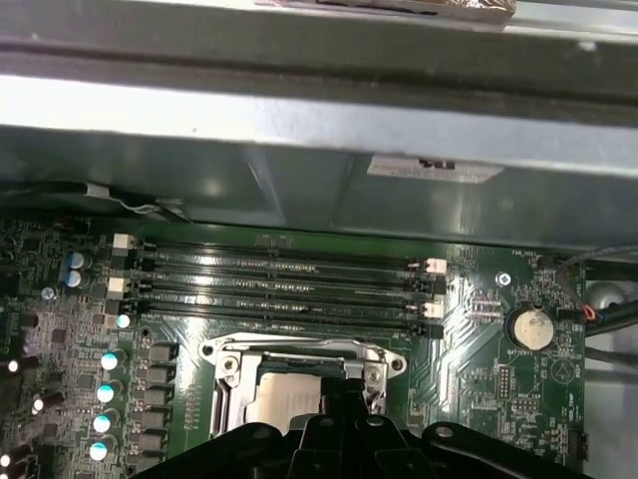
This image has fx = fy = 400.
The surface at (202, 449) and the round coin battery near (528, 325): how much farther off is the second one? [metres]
0.096m

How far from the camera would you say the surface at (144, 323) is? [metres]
0.196m

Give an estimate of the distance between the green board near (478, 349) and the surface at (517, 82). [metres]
0.171m

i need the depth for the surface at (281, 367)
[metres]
0.191m

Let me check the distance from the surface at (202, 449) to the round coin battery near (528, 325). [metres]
0.165m

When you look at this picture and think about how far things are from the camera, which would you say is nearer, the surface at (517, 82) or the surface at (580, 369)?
the surface at (517, 82)

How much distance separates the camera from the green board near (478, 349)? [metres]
0.198m

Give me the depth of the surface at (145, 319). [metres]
0.196m

